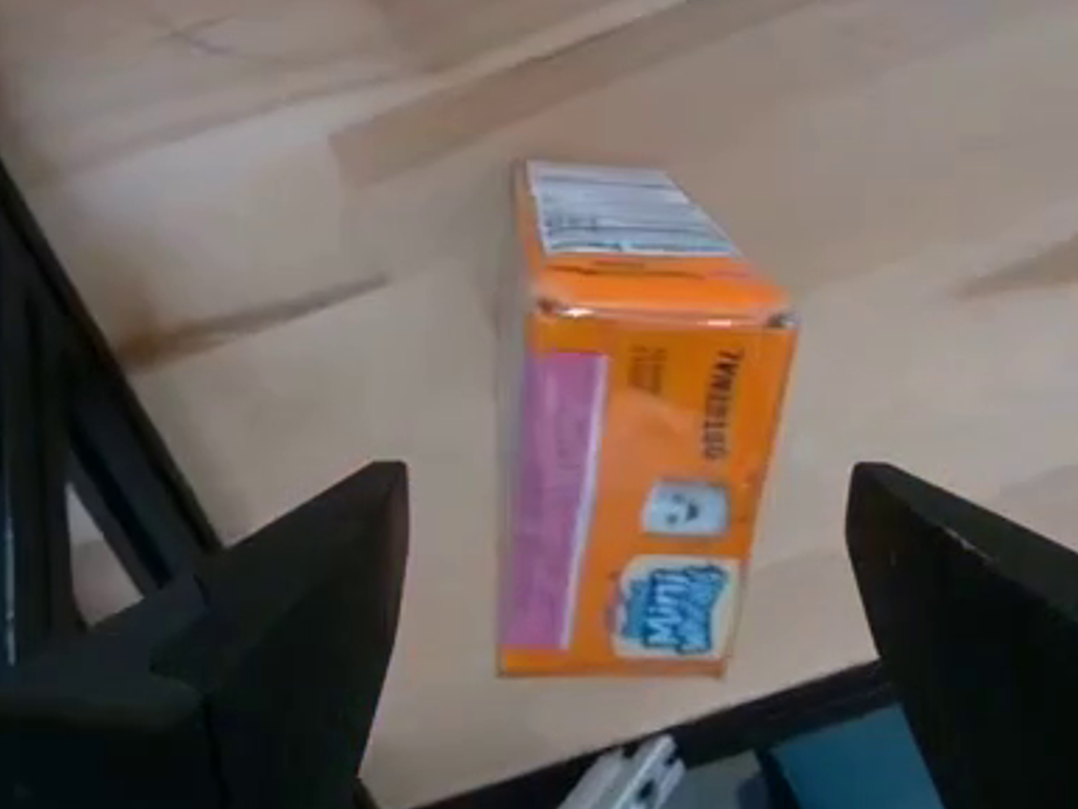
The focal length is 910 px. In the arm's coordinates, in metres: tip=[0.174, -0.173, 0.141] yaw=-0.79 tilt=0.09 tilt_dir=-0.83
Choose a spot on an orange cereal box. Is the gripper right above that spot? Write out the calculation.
Orange cereal box: at (639, 460)
Going straight down, the gripper lands at: (604, 398)
Gap right in the picture ≈ 0.006 m
Gap up in the picture ≈ -0.011 m
Picture right, in the arm's axes = (cos(yaw), sin(yaw)) = (cos(-0.79), sin(-0.79)) = (0.704, -0.710)
Picture up, in the arm's axes = (-sin(yaw), cos(yaw)) = (0.710, 0.704)
Move = gap right · picture right + gap up · picture up = 0.006 · (0.704, -0.710) + (-0.011) · (0.710, 0.704) = (-0.004, -0.012) m
Goal = tip + move = (0.174, -0.173) + (-0.004, -0.012) = (0.170, -0.185) m
Distance to move = √((-0.004)² + (-0.012)²) = 0.013 m
Lined up (within 0.02 m)? 0.013 < 0.02, so yes
